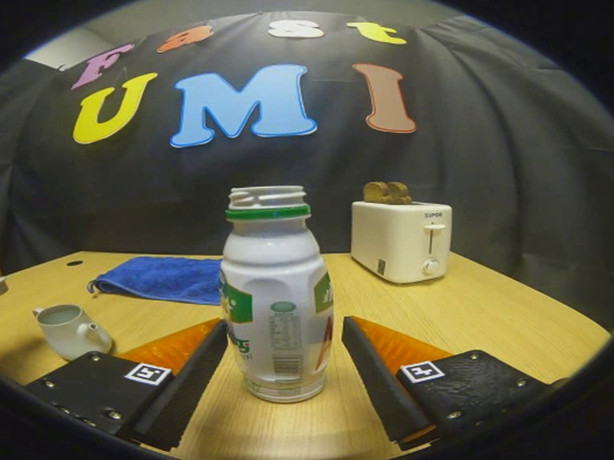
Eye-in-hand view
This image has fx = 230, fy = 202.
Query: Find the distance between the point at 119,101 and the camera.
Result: 40.0 cm
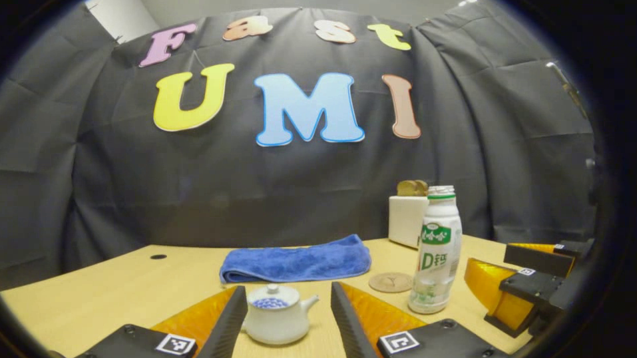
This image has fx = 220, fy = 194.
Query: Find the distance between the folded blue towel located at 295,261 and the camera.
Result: 41.0 cm
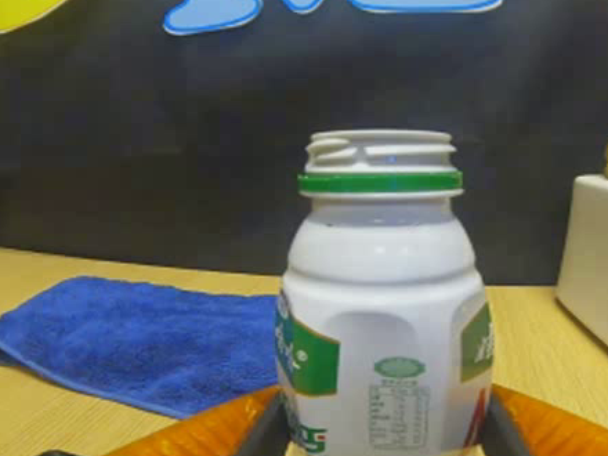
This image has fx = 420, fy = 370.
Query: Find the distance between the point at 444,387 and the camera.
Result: 9.3 cm
